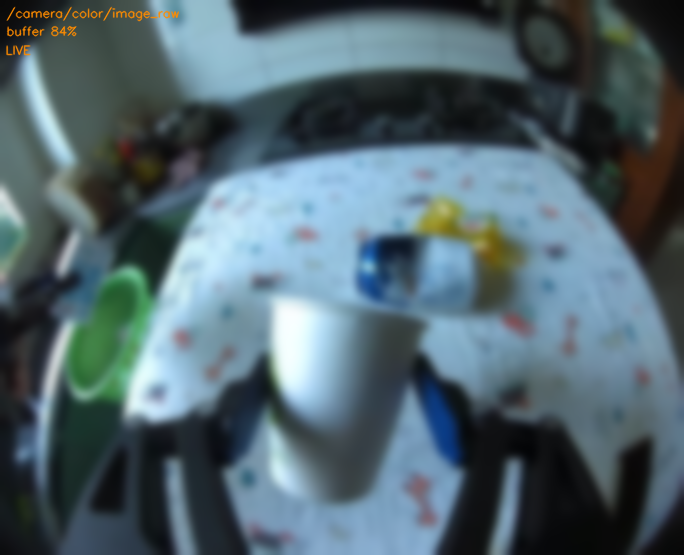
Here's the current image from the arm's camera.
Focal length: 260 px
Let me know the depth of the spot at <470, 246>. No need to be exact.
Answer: 8 inches
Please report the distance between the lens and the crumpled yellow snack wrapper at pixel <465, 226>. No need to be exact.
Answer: 10 inches
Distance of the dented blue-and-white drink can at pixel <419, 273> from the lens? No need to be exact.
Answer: 9 inches
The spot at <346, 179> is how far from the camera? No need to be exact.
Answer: 16 inches
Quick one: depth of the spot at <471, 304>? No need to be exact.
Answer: 8 inches
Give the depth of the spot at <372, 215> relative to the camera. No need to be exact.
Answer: 14 inches
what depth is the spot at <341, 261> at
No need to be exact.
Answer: 12 inches
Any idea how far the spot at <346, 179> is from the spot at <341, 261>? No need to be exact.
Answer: 7 inches
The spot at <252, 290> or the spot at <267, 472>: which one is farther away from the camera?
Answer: The spot at <252, 290>
